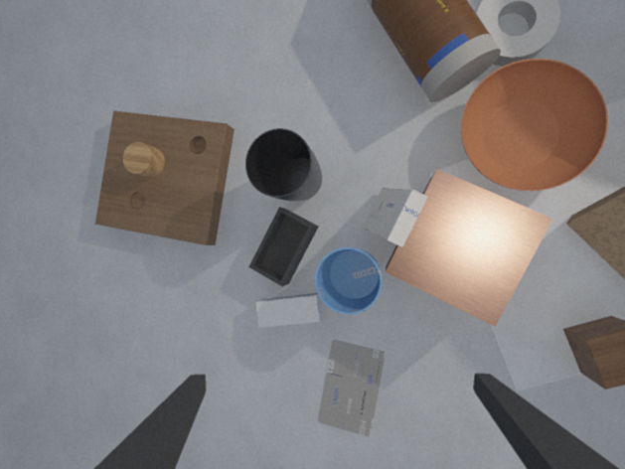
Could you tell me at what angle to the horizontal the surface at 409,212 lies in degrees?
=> 20
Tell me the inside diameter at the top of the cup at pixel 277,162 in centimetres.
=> 5.5
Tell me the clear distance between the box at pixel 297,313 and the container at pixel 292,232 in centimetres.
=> 1.2
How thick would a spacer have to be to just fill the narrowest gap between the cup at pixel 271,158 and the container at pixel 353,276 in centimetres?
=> 5.6
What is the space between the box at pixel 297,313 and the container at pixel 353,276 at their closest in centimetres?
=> 1.3
